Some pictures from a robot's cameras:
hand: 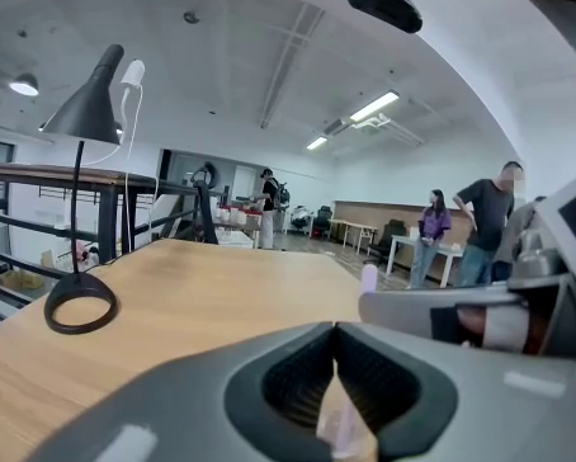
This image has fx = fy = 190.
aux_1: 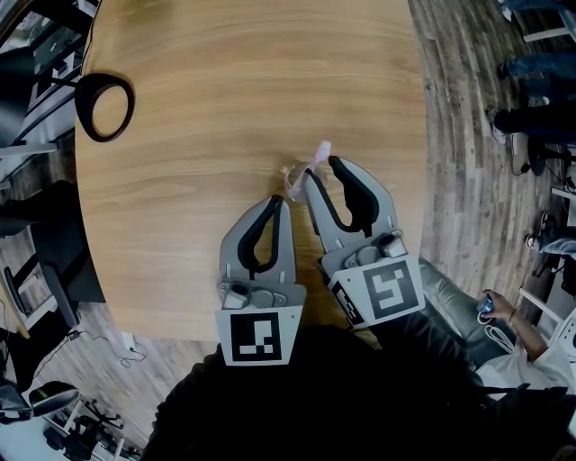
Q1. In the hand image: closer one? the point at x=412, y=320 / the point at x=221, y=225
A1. the point at x=412, y=320

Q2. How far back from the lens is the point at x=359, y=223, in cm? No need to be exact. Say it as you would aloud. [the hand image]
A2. four hundred seventy-five centimetres

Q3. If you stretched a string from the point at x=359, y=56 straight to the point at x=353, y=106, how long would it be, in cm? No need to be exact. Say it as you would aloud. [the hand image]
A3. one hundred forty-eight centimetres

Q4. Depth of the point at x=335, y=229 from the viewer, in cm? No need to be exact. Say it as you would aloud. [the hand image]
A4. five hundred fifty-three centimetres

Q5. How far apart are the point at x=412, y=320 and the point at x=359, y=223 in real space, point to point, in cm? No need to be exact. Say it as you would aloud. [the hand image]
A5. four hundred ninety-nine centimetres

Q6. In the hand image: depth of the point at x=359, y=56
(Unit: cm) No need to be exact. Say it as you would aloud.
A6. one hundred ninety-nine centimetres

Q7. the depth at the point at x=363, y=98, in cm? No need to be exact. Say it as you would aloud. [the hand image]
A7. three hundred six centimetres

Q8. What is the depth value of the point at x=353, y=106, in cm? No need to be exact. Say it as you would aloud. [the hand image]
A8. three hundred forty-one centimetres

